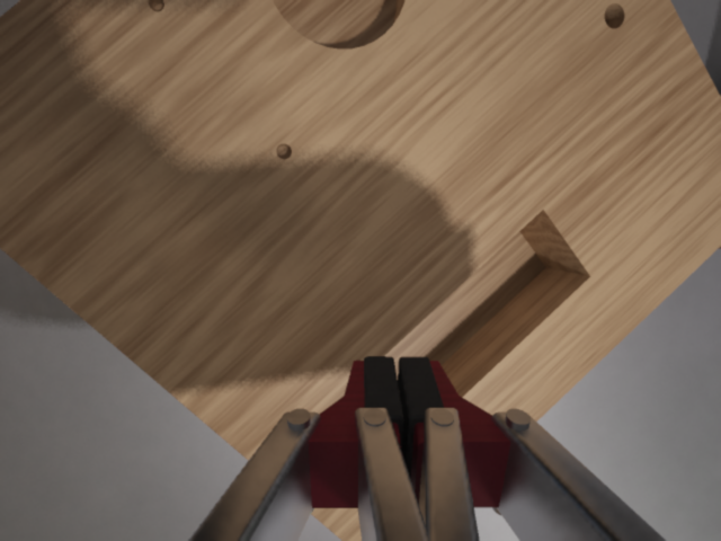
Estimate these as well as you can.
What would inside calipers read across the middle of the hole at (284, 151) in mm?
5
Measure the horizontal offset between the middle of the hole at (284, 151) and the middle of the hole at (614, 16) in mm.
123
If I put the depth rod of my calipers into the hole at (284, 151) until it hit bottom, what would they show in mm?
4
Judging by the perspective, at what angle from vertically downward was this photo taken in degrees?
13
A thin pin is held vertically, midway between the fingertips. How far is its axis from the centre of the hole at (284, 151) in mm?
71
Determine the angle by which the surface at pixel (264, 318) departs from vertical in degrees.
90
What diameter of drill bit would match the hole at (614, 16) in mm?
8
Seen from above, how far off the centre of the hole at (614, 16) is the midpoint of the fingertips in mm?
143
